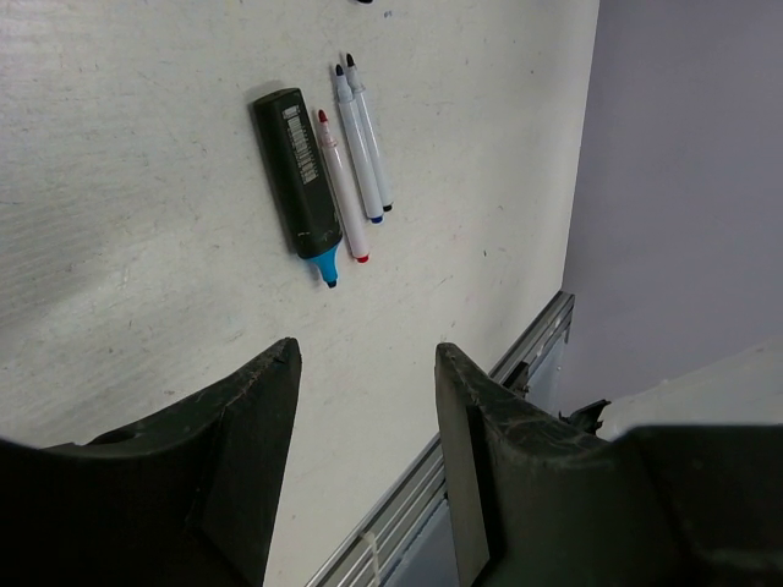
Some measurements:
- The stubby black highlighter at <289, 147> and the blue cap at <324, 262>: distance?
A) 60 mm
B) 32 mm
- A)
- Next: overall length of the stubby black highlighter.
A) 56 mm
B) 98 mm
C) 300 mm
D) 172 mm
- B)
